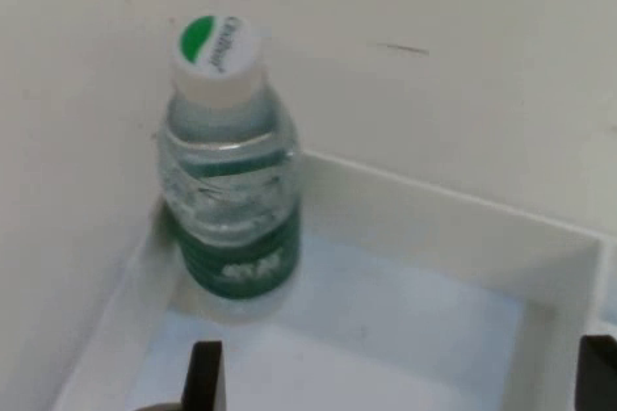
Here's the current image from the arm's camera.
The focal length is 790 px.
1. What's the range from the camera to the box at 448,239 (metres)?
0.391 m
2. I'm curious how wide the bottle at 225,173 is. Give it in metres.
0.057 m
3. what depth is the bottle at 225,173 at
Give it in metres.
0.303 m
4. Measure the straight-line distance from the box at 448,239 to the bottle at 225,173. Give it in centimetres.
14.1 cm
